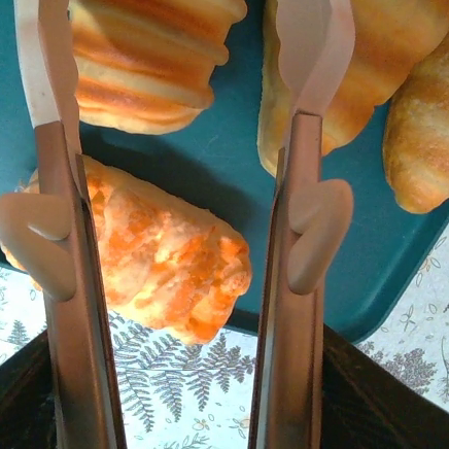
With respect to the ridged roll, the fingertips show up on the right side of the frame.
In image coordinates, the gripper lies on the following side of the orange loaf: right.
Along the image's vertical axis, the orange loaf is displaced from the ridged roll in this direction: down.
